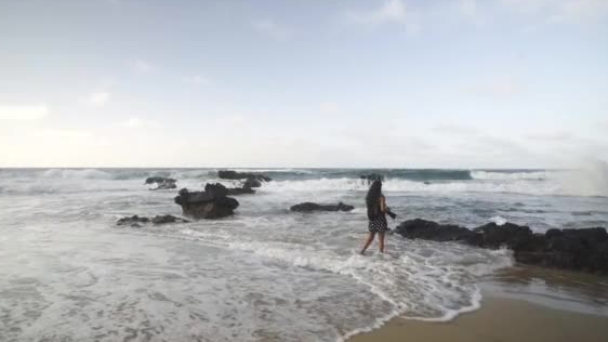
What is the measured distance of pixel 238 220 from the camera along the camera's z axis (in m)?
14.1

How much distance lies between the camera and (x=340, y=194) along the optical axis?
94.0ft

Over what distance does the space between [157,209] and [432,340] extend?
1667 centimetres

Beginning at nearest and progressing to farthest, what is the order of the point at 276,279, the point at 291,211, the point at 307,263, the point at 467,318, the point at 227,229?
the point at 467,318
the point at 276,279
the point at 307,263
the point at 227,229
the point at 291,211

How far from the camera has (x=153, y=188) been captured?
112 ft

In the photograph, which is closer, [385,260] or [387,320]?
[387,320]

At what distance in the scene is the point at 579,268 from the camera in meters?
7.00

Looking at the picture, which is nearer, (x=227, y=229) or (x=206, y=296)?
(x=206, y=296)

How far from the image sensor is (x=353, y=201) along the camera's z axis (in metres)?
21.8

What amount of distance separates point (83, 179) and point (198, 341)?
57.5 m

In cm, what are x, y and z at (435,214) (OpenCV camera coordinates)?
(575, 193, 1544)

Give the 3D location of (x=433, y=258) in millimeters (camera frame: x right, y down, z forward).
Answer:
(2908, 1966, 7928)

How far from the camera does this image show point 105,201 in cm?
2097

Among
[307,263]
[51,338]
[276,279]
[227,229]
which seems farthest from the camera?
[227,229]

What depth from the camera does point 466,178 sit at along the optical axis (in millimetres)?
49380

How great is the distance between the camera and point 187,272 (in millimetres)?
6440

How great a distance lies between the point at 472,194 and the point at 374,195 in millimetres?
21581

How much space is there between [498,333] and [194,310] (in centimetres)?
367

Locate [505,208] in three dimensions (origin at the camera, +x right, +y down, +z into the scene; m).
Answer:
(10.14, 1.89, 17.75)

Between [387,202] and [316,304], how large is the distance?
649 inches

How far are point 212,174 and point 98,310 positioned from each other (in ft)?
164

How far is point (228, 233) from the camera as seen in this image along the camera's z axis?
434 inches

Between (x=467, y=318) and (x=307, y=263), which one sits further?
(x=307, y=263)
